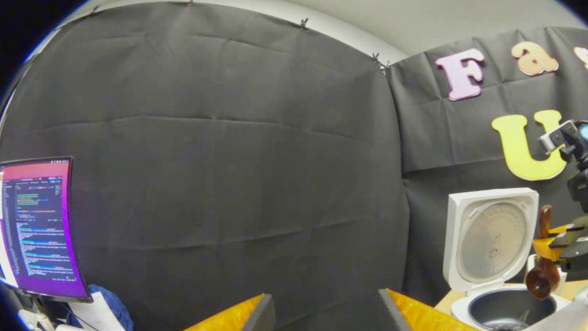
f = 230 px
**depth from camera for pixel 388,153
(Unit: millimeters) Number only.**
1120

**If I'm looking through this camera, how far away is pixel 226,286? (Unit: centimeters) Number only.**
57.2

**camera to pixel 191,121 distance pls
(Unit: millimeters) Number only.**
637

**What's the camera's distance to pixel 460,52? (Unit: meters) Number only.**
0.867

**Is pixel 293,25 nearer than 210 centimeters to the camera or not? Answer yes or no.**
Yes

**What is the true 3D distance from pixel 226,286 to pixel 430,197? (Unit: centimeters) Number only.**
99.6

